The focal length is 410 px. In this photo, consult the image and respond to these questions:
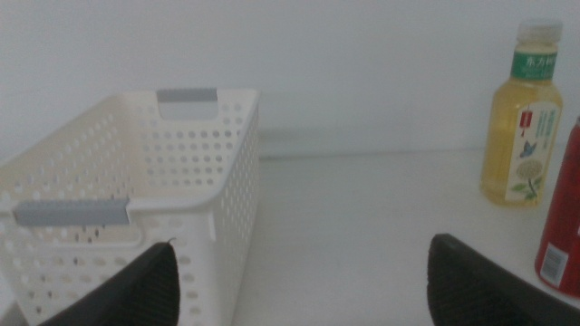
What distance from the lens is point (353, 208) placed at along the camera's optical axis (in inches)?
19.97

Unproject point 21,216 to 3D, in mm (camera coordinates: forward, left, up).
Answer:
(252, 164, -33)

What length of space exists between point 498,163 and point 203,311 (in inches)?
14.53

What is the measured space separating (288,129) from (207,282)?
1.197 feet

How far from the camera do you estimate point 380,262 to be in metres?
0.412

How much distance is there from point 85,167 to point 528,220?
0.484 m

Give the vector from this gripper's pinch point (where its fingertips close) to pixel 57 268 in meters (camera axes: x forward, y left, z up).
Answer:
(0.158, 0.160, -0.040)

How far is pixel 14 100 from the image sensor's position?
0.588 meters

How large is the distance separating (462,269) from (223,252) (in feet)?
0.728

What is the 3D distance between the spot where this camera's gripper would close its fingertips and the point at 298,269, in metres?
0.300

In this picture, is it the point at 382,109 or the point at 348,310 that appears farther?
the point at 382,109

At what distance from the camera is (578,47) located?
0.575 m

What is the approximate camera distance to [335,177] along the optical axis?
1.925 ft

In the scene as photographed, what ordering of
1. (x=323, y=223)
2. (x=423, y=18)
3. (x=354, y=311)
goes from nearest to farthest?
1. (x=354, y=311)
2. (x=323, y=223)
3. (x=423, y=18)

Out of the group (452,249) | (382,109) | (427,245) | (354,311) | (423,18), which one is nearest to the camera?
(452,249)

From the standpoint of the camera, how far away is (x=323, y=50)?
1.873 feet

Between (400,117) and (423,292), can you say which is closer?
(423,292)

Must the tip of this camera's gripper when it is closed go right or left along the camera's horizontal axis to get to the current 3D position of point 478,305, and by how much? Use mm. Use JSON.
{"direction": "right", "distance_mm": 38}

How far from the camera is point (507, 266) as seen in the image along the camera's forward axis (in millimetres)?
399

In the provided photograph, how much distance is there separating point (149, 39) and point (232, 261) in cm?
35.5

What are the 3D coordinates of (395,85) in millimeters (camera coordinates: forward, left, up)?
(596, -152, 112)

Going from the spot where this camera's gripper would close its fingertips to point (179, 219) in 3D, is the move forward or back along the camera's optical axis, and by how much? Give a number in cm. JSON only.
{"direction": "forward", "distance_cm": 13.5}

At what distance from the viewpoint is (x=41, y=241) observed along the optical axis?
0.876 ft

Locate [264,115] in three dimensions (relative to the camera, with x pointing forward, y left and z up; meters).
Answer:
(0.613, 0.039, 0.071)

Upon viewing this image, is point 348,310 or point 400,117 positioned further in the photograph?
point 400,117

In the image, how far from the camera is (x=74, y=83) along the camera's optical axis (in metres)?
0.577

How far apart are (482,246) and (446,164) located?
7.88 inches
